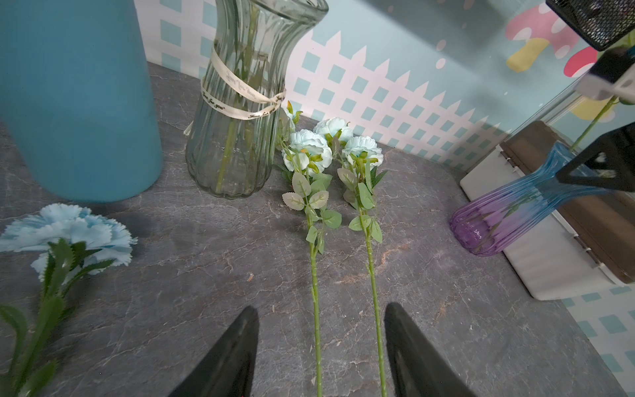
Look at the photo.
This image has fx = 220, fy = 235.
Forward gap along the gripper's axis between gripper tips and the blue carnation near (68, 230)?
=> 6.2 cm
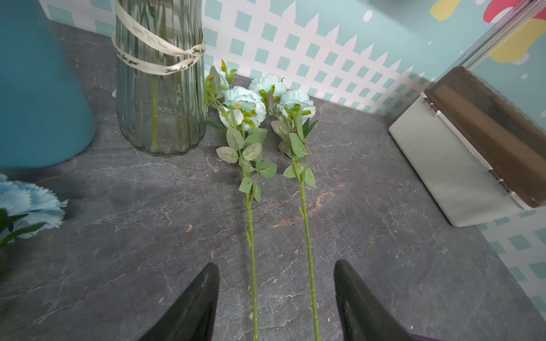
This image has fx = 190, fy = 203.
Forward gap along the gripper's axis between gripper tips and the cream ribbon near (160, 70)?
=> 12.5 cm
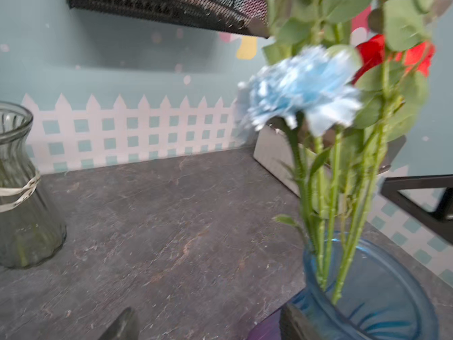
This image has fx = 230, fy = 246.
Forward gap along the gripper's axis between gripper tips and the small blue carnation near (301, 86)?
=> 6.3 cm
